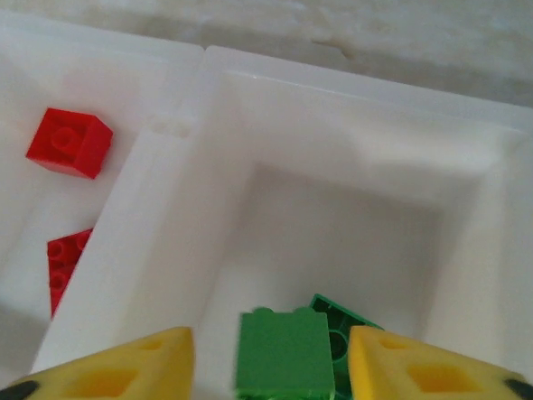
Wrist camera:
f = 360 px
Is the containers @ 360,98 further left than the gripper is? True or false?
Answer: False.
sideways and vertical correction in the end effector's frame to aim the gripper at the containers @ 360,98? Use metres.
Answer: 0.029m right; 0.055m up.
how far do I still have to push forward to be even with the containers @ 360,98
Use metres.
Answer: 0.052m.
